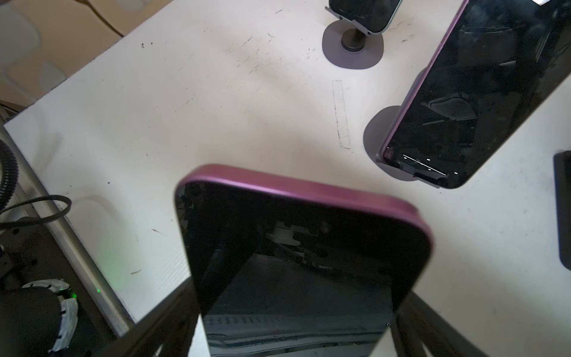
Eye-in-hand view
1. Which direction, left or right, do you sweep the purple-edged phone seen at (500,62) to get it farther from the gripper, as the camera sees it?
right
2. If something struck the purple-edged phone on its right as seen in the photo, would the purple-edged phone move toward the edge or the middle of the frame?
the middle
